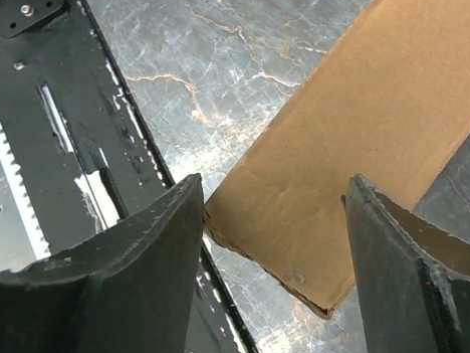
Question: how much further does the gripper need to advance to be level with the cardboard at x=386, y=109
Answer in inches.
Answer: 1.0

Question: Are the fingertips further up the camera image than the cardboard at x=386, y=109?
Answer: no

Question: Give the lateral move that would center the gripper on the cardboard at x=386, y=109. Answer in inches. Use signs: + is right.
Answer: 1.6

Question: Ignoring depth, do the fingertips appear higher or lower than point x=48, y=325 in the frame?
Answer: higher

